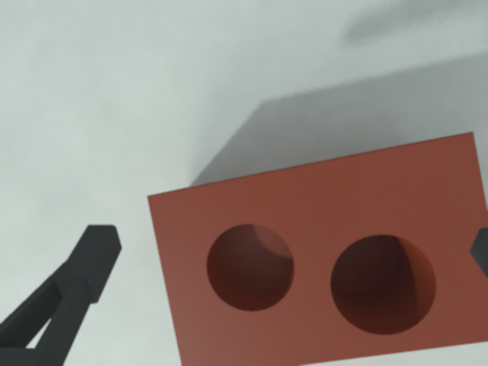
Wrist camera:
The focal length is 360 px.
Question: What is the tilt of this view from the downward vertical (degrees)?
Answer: approximately 7 deg

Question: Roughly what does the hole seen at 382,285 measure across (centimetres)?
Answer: approximately 4 cm

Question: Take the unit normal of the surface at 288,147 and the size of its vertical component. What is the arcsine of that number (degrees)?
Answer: approximately 90 deg

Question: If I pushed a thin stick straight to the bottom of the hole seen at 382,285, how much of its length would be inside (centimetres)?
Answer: approximately 5 cm

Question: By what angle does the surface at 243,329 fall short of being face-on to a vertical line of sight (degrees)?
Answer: approximately 0 deg

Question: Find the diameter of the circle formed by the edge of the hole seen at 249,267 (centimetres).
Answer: approximately 4 cm

